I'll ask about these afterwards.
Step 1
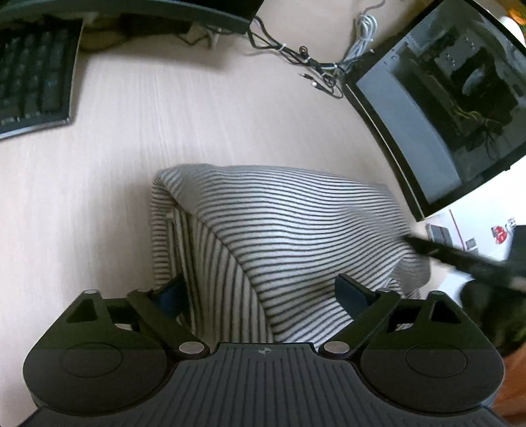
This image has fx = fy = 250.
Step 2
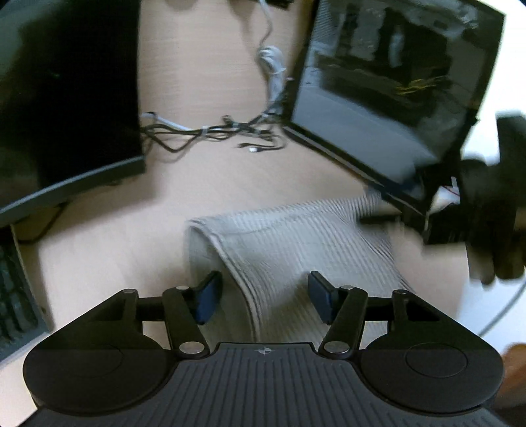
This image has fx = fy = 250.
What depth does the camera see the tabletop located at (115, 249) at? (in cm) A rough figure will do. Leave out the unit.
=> 23
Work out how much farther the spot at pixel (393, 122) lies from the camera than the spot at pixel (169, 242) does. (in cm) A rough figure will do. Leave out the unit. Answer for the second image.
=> 10
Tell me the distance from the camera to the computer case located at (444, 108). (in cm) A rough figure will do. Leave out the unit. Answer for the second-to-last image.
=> 34
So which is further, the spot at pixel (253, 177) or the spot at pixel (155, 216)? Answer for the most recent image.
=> spot at pixel (253, 177)
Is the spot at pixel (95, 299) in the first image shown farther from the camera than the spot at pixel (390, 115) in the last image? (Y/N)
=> N
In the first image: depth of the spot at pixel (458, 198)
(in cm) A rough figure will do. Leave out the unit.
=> 34
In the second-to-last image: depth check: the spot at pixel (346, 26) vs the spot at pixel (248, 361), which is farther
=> spot at pixel (346, 26)
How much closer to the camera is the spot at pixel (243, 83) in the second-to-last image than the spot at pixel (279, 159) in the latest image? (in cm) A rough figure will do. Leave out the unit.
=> 13
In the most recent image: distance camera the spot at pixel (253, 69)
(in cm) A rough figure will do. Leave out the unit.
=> 45
